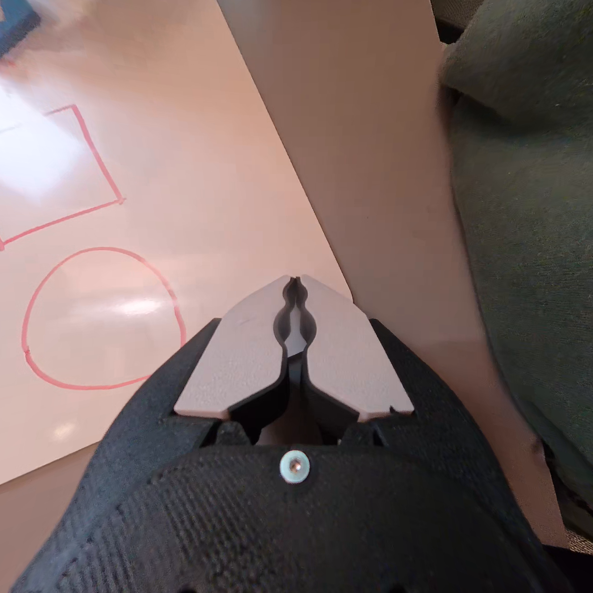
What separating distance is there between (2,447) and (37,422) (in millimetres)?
20

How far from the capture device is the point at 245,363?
77 mm

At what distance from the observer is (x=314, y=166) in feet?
0.529

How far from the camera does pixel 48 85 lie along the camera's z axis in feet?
0.528

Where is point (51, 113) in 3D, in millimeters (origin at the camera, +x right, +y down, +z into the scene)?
(-156, -116, 158)

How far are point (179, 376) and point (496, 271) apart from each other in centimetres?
16.9

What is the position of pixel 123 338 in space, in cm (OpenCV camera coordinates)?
(-9.7, 2.4, 13.9)

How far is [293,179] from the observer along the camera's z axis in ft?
0.522

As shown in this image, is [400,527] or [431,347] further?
[431,347]

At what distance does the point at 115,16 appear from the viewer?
6.74 inches

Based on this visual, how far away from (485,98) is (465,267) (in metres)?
0.097

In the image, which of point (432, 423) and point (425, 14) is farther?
point (425, 14)

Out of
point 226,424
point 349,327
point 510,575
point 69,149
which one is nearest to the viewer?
point 510,575

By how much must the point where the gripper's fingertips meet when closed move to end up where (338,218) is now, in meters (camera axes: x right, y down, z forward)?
(0.027, -0.040, 0.012)

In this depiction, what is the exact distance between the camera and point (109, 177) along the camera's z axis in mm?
153

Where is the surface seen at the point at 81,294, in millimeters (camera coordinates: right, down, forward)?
(-123, -1, 142)

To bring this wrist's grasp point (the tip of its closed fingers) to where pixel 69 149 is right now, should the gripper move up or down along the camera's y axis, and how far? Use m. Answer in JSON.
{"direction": "up", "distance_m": 0.082}

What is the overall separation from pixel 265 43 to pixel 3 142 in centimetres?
18.0

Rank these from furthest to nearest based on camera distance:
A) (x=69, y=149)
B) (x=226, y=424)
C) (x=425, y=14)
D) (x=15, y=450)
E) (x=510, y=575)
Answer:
(x=425, y=14) > (x=69, y=149) > (x=15, y=450) > (x=226, y=424) > (x=510, y=575)

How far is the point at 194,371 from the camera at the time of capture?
74 millimetres

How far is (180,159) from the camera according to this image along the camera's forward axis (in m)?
0.157

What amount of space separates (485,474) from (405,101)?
0.213 metres

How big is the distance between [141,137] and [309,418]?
0.200m

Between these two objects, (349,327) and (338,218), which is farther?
(338,218)

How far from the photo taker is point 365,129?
0.167 m

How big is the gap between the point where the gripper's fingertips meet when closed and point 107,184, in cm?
13.0

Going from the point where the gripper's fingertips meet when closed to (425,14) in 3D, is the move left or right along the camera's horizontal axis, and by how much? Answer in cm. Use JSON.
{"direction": "right", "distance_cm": 9.6}
